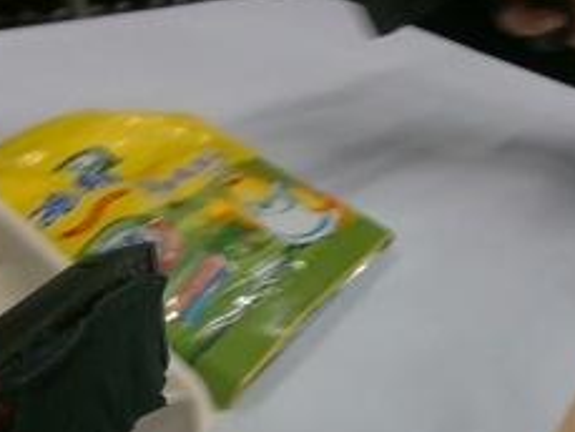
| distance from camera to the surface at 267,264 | 24.3 cm. |
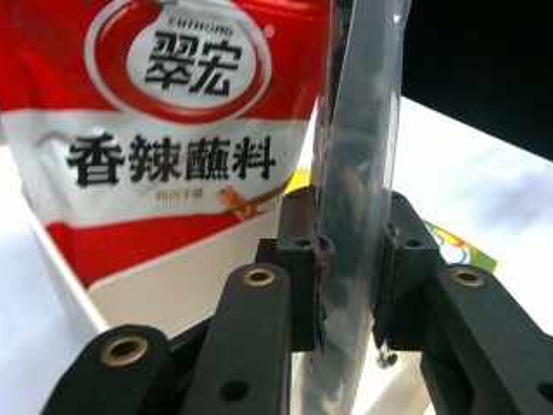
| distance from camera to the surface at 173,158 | 20.3 cm. |
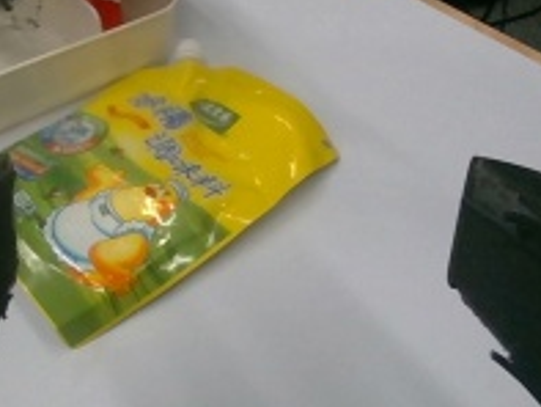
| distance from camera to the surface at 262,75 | 42.5 cm. |
